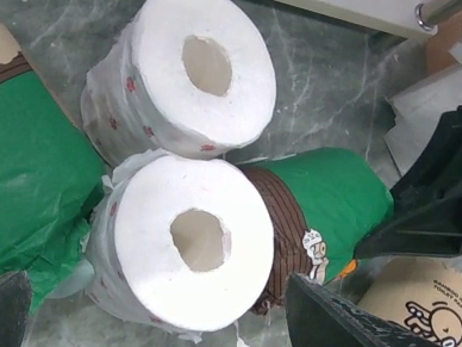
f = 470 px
Prompt: Operator check: the green-wrapped roll located at (x=324, y=196) left or right of TCP?
Response: right

Prompt: Between the tan-wrapped roll located at (x=422, y=295) and the white roll located at (x=183, y=85), which lies closer to the gripper fingers?
Response: white roll

Prompt: What forward distance along the approach axis separates the fingertips from the green-wrapped roll located at (x=324, y=196) in mm?
Response: 162

